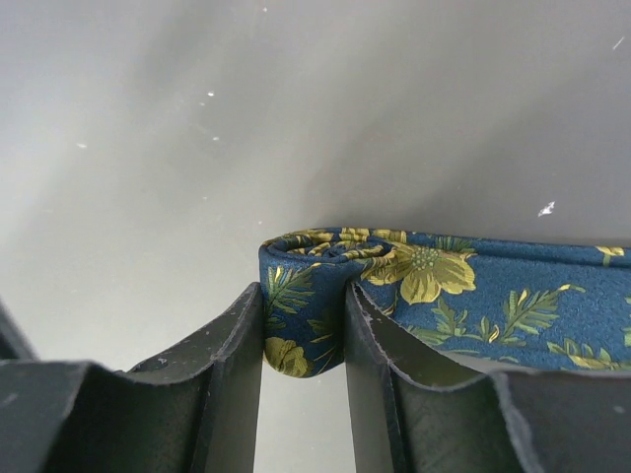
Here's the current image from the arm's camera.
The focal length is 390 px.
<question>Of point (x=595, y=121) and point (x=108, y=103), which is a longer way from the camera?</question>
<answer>I think point (x=108, y=103).</answer>
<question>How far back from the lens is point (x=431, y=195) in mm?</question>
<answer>158mm from the camera.</answer>
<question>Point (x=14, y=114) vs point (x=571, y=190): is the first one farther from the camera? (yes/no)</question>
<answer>Yes.</answer>
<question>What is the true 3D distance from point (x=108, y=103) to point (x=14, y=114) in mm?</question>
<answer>Around 79mm.</answer>
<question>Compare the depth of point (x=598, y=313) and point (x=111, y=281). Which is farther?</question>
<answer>The more distant is point (x=111, y=281).</answer>
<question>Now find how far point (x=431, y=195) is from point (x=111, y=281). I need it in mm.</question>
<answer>It comes to 188mm.</answer>
